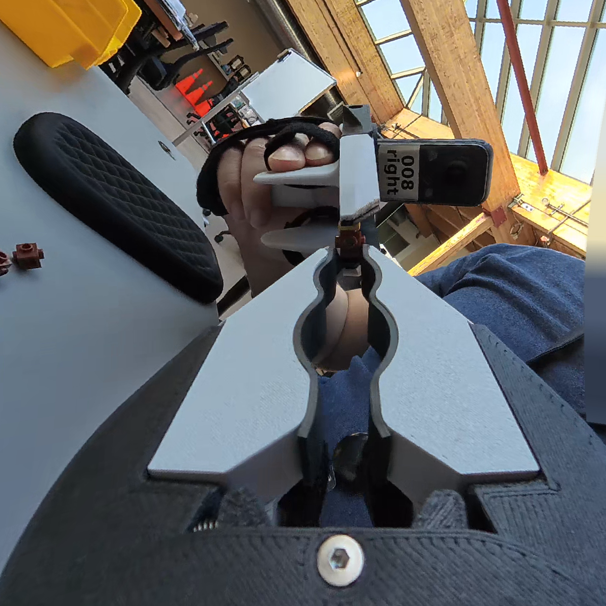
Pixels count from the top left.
Operator: the depth at the spot at pixel (509, 289)?
Robot: 325 mm
Operator: How far into the scene is the spot at pixel (299, 92), counting from the camera?
Robot: 2897 mm
Operator: In this image, is the spot at pixel (8, 269) over 300 mm away from the camera?
Robot: no
